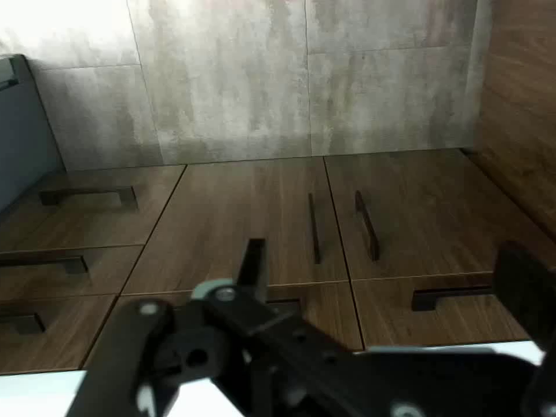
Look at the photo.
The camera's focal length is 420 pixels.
[request] I'd like to know the distance between the point at (508, 33) and the point at (273, 121). Measure in millimetres.
[reply] around 639 mm
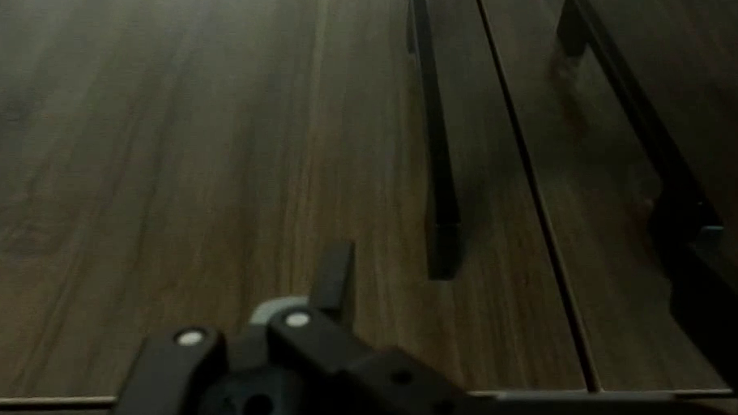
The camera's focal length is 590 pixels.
[request] I'd like to know the distance between the point at (155, 288) and the point at (172, 408). Measure in millimetres.
[reply] around 165 mm
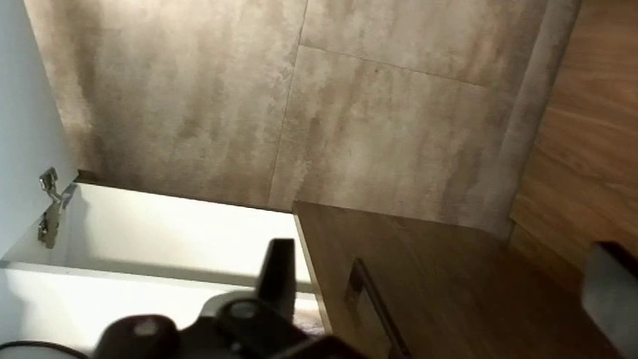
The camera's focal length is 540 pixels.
[request] I'd like to know the distance between the point at (205, 275) and the point at (6, 343). Measure in millimetres.
[reply] around 369 mm
